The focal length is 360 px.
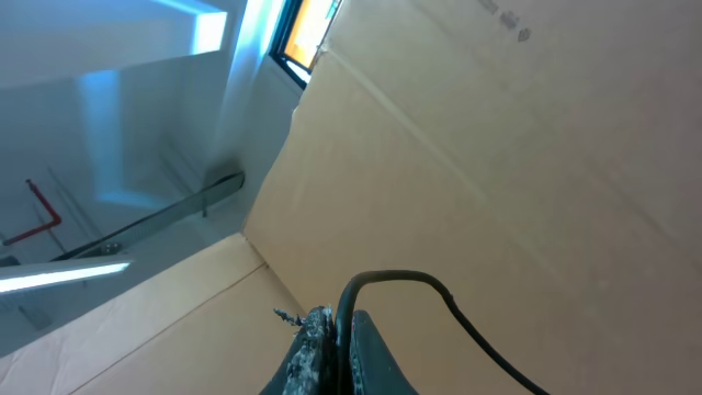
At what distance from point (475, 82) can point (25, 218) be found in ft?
14.656

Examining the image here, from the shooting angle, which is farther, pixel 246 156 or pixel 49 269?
pixel 246 156

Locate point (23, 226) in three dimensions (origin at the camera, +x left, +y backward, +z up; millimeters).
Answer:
(3175, -3447, -303)

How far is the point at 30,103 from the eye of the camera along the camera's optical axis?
8.802 ft

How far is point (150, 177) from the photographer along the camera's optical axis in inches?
177.87

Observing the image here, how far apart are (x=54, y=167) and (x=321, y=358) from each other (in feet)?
13.882

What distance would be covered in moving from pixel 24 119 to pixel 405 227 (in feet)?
11.233

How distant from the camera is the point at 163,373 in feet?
2.913

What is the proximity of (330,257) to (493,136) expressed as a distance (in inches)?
19.20

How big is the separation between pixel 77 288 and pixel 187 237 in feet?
4.129

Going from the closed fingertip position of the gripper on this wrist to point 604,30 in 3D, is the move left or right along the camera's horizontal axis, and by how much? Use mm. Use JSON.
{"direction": "right", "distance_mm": 258}

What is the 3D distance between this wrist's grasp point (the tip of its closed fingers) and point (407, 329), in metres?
0.711

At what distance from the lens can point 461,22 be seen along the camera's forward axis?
435 mm

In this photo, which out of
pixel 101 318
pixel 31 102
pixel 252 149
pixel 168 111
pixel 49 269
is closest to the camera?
pixel 101 318

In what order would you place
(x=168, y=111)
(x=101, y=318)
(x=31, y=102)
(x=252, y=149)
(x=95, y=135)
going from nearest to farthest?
(x=101, y=318)
(x=31, y=102)
(x=95, y=135)
(x=168, y=111)
(x=252, y=149)

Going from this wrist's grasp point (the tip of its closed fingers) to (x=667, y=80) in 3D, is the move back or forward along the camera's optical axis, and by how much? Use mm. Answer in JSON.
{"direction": "forward", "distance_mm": 246}

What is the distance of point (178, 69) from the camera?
11.354 ft

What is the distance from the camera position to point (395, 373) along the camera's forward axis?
0.062m

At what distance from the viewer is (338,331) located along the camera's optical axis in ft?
0.266

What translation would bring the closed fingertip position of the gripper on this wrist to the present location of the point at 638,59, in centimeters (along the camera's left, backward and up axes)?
(-28.7, -25.2, 16.9)

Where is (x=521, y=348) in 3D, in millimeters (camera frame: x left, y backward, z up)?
(-286, -580, -251)

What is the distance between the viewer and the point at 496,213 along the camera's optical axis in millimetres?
519

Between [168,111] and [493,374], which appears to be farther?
[168,111]

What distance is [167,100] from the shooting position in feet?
12.094

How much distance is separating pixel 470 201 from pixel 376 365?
1.660 feet

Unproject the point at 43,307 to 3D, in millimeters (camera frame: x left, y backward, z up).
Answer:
(3207, -3707, -1181)

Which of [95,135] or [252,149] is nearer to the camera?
[95,135]
